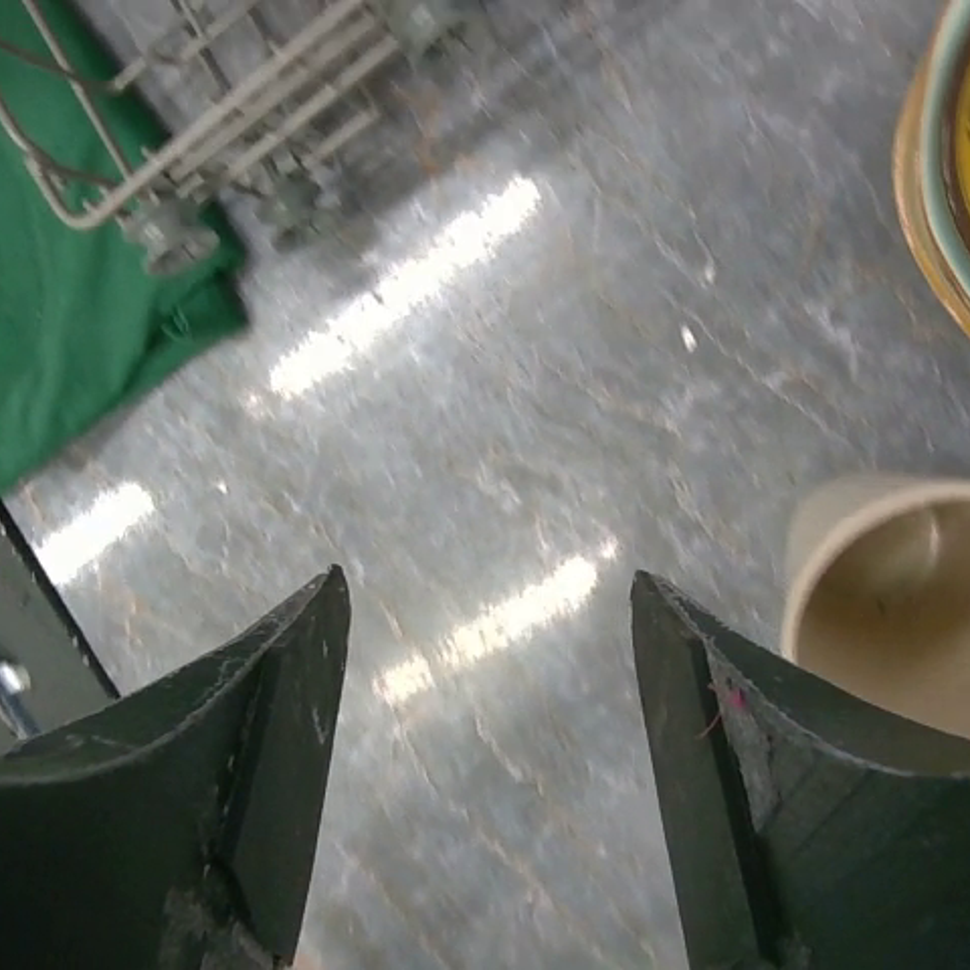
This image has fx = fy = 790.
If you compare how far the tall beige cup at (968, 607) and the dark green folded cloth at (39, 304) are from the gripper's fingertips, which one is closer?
tall beige cup
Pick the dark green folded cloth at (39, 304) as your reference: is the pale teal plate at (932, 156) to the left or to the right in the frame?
right
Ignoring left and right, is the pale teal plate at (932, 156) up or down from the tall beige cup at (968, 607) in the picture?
up
